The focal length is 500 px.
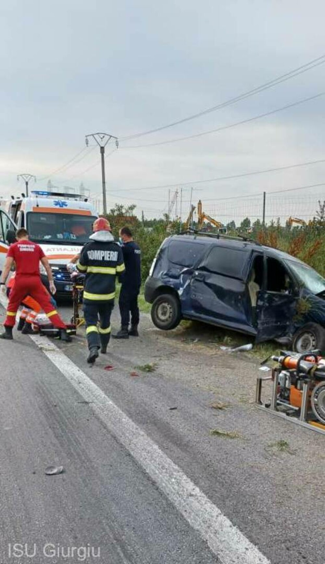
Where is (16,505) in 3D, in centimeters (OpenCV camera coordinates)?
(-92, 140, 310)

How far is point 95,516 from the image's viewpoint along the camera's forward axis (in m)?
3.02

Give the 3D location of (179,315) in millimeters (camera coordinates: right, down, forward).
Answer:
(295, 581, 8570)

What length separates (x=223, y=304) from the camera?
802 cm

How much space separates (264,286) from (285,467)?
4.23 meters

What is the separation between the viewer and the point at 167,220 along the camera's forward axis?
1758 cm

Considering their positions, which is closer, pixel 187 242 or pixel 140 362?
pixel 140 362

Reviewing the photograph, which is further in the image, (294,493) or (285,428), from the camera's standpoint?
(285,428)

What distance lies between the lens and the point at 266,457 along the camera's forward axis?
396 cm

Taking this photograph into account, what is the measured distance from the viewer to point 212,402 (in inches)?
207

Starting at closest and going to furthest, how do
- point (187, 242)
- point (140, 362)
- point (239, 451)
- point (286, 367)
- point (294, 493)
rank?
point (294, 493)
point (239, 451)
point (286, 367)
point (140, 362)
point (187, 242)

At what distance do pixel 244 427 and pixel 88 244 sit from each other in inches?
132

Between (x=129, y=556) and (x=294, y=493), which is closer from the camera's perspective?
(x=129, y=556)

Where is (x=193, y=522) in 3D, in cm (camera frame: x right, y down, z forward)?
(19, 146, 300)

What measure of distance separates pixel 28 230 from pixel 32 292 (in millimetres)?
4415

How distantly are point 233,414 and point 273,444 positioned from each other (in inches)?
29.5

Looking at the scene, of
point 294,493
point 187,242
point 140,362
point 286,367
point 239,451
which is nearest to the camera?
point 294,493

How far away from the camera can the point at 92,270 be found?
22.2 feet

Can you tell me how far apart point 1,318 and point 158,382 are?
15.9ft

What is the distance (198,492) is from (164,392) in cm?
215

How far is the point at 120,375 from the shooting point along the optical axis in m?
6.09

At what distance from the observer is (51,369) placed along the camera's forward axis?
621 cm

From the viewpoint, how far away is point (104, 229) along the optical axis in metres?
6.86
